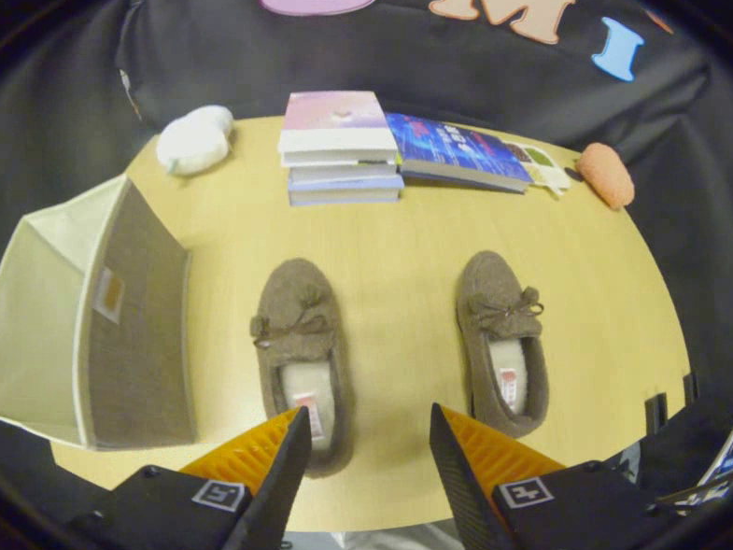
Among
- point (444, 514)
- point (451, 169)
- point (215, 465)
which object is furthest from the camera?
point (451, 169)

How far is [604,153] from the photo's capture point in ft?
1.683

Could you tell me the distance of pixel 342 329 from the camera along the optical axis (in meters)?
0.333

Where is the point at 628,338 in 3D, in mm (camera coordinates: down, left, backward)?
(107, -423, -348)

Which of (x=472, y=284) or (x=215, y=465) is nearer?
(x=215, y=465)

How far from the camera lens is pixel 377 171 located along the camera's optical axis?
16.45 inches

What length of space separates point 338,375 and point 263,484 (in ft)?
0.619

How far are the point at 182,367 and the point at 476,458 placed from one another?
31.7 cm

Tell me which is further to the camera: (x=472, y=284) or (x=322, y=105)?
(x=322, y=105)

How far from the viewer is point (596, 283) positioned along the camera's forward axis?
1.337 ft

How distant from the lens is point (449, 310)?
1.172ft

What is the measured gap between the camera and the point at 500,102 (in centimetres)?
66.0

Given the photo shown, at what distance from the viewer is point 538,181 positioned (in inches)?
20.81

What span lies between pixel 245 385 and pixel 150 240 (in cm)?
20.3

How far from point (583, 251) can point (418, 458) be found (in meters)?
0.471

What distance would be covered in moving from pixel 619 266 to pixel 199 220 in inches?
29.01

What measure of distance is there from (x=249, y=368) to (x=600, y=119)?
3.779ft

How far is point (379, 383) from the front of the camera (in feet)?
0.977

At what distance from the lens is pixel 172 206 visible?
1.372 feet

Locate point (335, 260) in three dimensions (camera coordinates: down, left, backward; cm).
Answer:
(-2.2, 3.9, -38.8)

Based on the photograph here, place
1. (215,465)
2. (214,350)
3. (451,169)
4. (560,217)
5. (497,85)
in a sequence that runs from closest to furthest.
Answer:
(215,465), (214,350), (451,169), (560,217), (497,85)

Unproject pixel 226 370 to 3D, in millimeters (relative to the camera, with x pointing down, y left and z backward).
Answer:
(115, 153, -292)

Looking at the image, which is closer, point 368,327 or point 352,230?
point 368,327
